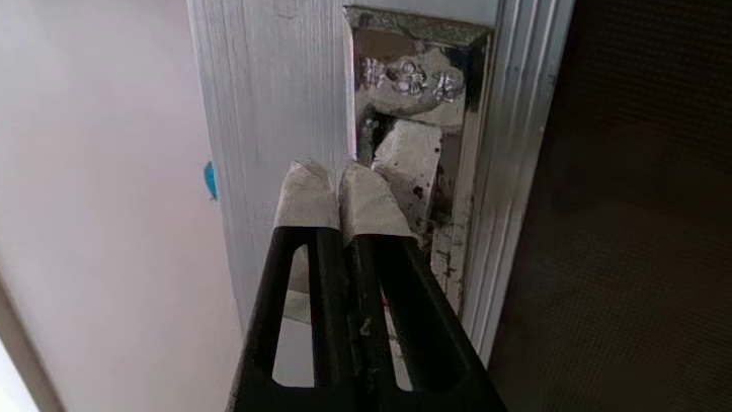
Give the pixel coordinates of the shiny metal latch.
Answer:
(416, 119)

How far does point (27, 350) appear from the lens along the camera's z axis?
39.22 inches

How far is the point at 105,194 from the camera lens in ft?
1.889

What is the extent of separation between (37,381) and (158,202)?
0.692 meters

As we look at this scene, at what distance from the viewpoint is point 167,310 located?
657 mm

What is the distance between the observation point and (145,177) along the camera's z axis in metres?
0.532

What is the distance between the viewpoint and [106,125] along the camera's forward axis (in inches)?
20.10

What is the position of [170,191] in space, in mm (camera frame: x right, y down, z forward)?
(-161, -12, 528)

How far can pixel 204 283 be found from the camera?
0.593m

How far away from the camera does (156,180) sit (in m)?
0.526

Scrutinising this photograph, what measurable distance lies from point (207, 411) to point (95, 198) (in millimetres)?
320

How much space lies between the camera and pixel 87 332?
0.811 metres

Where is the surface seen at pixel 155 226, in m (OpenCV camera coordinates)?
(-0.189, 0.018, 0.572)
